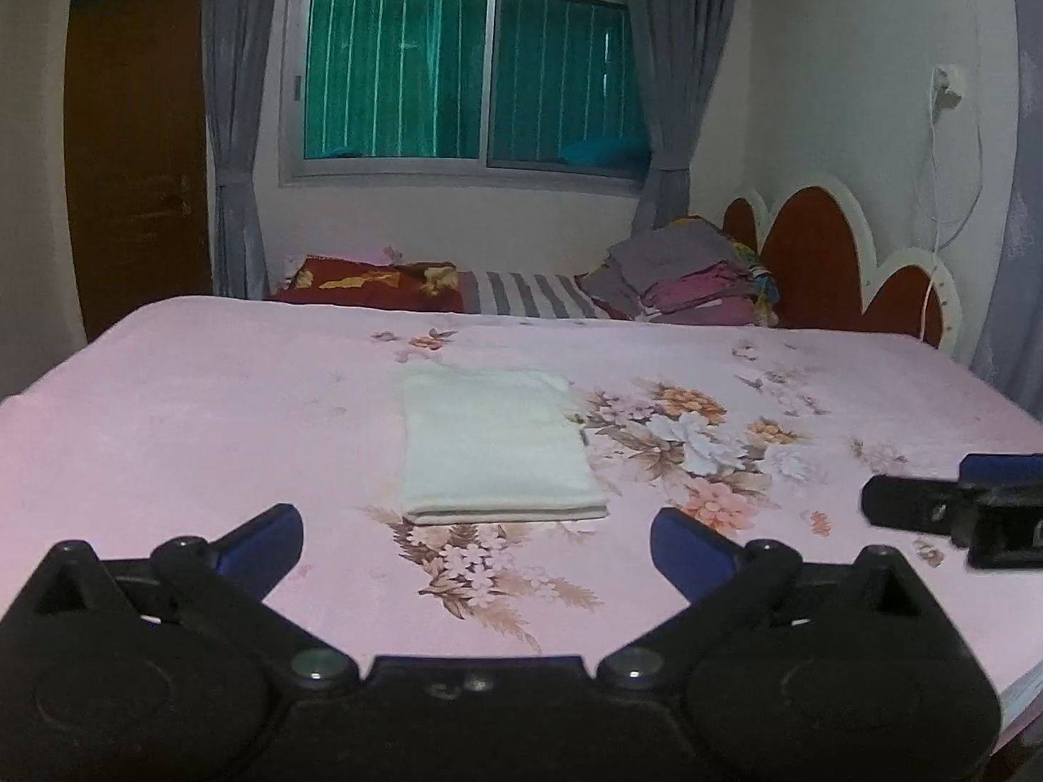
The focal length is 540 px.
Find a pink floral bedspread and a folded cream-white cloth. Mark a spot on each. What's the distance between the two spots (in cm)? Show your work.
Pink floral bedspread: pixel (169, 428), depth ≈ 53.7 cm
Folded cream-white cloth: pixel (492, 446), depth ≈ 50.5 cm
Difference in the image plane ≈ 37.0 cm
Depth difference = 53.7 - 50.5 = 3.2 cm
Total distance = √(difference in the image plane² + depth difference²) = √(37.0² + 3.2²) = 37.1 cm
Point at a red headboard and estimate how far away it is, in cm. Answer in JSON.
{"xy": [822, 263], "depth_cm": 154.9}
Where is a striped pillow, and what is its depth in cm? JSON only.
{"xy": [528, 295], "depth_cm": 204.5}
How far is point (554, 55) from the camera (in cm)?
203.0
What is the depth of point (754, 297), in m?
1.738
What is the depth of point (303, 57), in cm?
190.7
